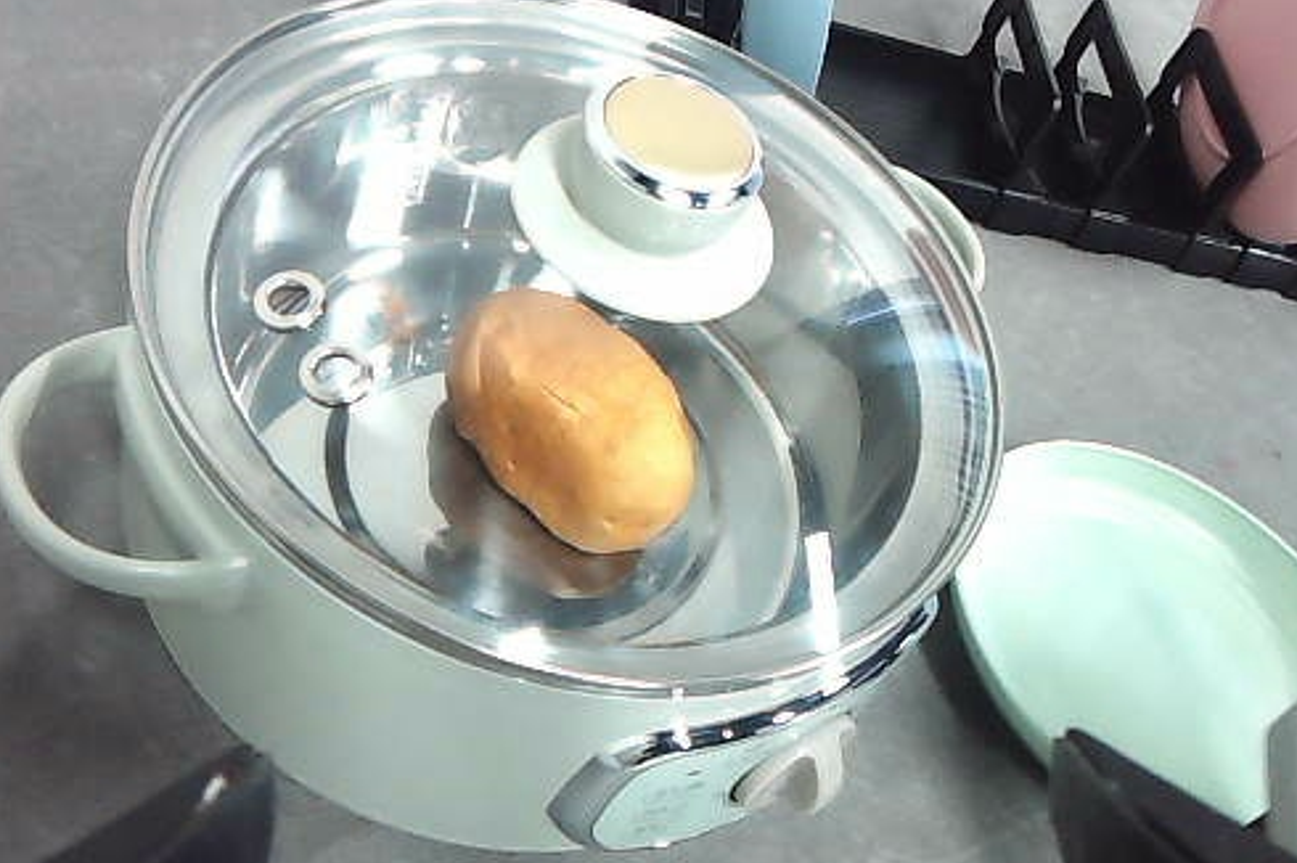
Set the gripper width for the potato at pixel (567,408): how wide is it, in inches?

2.5 inches

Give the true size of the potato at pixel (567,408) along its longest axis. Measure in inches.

3.5 inches

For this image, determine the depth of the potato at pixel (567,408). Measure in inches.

14.2 inches

